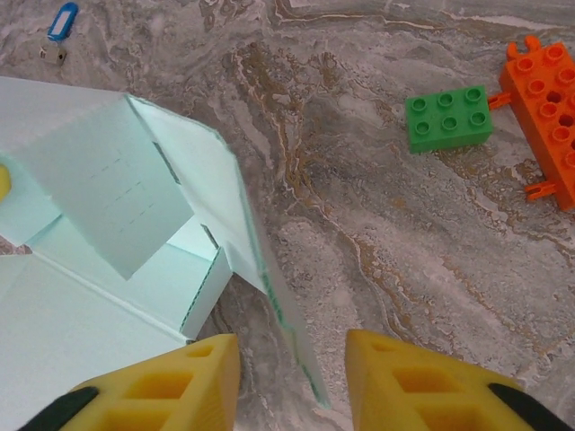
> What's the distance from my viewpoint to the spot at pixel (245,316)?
Looks like 9.9 in.
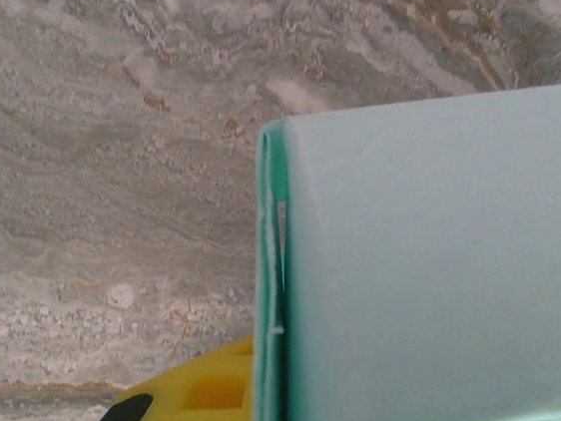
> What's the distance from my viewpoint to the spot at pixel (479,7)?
Looks like 7.7 in.
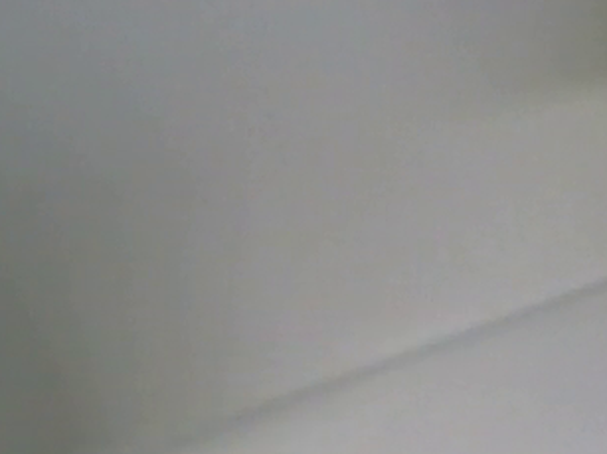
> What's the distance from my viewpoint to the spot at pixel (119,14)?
Looks like 4.3 in.
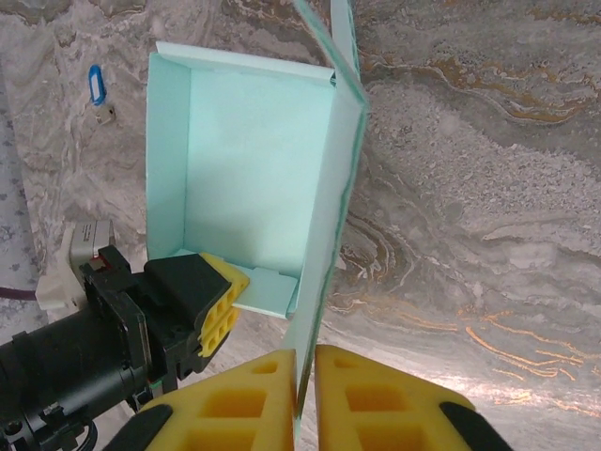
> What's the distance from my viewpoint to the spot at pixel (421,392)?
Looks like 2.7 in.
